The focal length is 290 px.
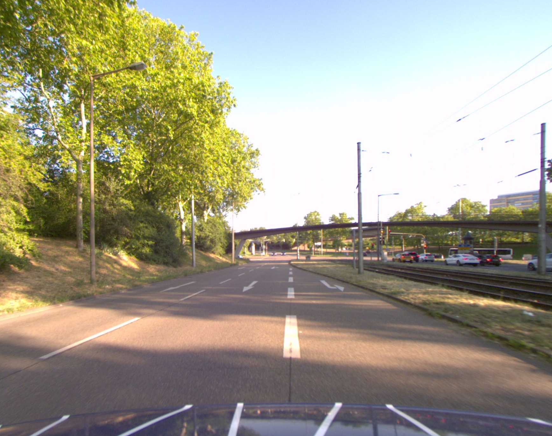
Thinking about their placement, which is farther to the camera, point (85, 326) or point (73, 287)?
point (73, 287)

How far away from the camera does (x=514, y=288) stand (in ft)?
45.7

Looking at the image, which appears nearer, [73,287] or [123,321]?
[123,321]

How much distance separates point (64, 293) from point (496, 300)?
50.8 ft

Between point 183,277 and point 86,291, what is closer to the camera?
point 86,291

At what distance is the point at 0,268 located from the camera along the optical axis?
1072 cm

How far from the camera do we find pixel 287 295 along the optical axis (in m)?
11.7

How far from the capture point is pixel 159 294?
39.4 ft

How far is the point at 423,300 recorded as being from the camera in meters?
9.19

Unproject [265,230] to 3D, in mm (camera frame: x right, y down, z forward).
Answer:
(-2501, 2590, 56957)

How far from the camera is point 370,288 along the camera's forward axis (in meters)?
12.4

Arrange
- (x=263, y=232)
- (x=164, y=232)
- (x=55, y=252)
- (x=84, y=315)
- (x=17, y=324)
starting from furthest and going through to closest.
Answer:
(x=263, y=232) → (x=164, y=232) → (x=55, y=252) → (x=84, y=315) → (x=17, y=324)

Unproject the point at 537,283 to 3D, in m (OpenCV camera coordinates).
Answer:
(11.99, 3.17, 14.85)

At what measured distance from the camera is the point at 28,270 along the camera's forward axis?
1205cm

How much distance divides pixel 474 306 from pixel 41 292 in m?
14.8

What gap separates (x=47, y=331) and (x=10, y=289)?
6.12 meters

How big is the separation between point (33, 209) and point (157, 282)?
11.1 metres

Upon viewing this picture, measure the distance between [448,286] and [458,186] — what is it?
52945 millimetres

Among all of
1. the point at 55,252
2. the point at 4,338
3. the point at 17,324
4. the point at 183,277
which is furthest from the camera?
the point at 183,277

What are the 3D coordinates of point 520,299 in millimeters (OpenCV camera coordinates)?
(8325, 2862, 10856)

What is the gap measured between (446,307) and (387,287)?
4.66 metres

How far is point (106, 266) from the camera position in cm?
1729

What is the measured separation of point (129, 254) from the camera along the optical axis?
74.1ft
